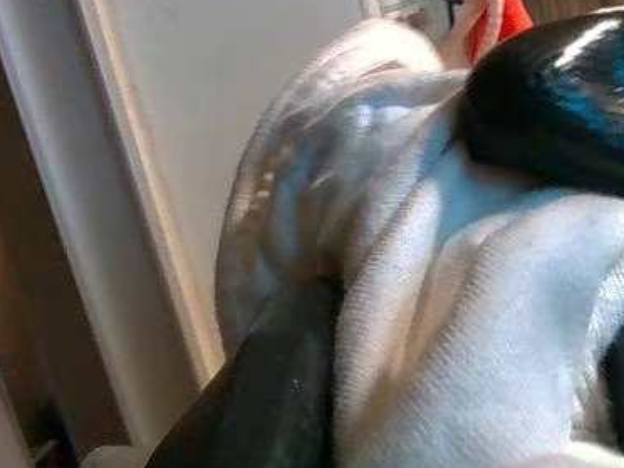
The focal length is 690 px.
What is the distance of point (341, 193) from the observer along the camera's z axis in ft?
0.323

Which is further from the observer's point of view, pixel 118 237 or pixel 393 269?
pixel 118 237

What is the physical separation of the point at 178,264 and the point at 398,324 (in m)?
0.318

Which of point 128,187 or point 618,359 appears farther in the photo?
point 128,187

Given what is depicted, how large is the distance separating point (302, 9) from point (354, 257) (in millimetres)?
285

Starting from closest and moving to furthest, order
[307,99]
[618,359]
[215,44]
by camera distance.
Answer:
[618,359]
[307,99]
[215,44]

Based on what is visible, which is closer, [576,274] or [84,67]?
[576,274]

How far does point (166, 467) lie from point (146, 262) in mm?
338

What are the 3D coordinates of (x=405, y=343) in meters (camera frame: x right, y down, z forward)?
(0.009, 0.011, 0.068)

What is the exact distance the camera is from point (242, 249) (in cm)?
12.3

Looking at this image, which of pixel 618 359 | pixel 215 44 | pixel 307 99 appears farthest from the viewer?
pixel 215 44

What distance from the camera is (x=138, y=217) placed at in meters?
0.377

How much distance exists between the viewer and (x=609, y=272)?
0.221ft

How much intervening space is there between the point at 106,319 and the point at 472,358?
371 mm

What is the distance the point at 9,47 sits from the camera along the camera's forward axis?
13.94 inches

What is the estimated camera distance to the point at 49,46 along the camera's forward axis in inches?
14.08

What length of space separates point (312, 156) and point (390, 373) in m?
0.052

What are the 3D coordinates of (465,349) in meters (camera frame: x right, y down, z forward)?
(0.014, 0.010, 0.059)

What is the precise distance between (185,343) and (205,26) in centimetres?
17.3

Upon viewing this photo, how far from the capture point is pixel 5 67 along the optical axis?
36.0 cm

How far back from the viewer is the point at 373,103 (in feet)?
0.351

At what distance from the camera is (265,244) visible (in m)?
0.117

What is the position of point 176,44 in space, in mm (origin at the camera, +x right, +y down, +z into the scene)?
(-66, -94, 348)
